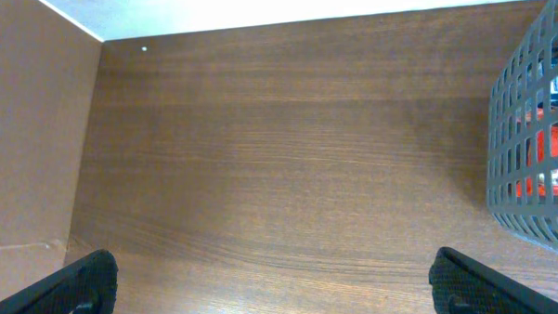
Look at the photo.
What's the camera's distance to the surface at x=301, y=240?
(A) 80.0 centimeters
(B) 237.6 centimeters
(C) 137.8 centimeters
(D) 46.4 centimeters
(D) 46.4 centimeters
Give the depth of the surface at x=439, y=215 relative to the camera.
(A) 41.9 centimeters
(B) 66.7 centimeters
(A) 41.9 centimeters
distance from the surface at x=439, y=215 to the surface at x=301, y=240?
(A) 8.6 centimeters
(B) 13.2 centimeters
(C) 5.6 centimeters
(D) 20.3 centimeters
(D) 20.3 centimeters
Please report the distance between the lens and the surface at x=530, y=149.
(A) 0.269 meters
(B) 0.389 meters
(A) 0.269 meters
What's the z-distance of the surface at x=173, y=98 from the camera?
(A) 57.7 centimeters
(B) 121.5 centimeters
(A) 57.7 centimeters
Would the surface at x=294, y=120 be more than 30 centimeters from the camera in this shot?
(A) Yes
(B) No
(A) Yes
